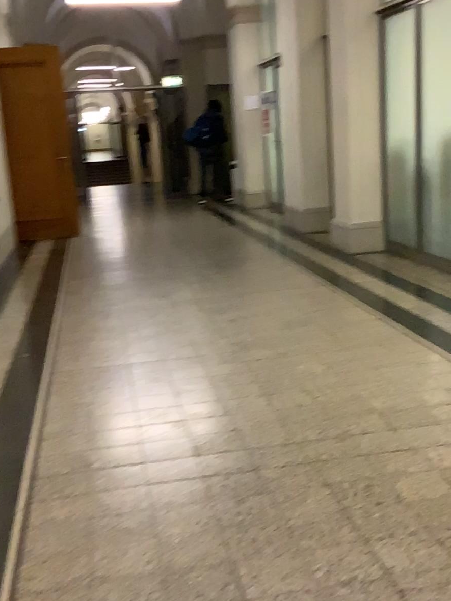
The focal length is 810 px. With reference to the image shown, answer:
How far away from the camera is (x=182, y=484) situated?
9.42ft

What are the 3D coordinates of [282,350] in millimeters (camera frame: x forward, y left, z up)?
(4445, -310, -275)

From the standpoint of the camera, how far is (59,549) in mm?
2466

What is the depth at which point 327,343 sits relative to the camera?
4.53 metres

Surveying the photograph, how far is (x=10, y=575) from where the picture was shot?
7.67ft

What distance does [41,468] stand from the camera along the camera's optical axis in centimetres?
308

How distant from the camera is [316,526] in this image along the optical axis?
251 centimetres

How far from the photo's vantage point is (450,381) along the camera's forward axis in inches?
148

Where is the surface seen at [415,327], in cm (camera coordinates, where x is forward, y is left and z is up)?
(469, -111, -16)

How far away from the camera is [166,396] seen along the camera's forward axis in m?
3.81

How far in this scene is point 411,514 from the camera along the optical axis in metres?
2.54

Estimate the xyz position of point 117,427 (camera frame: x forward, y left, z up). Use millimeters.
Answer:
(3456, 458, -537)
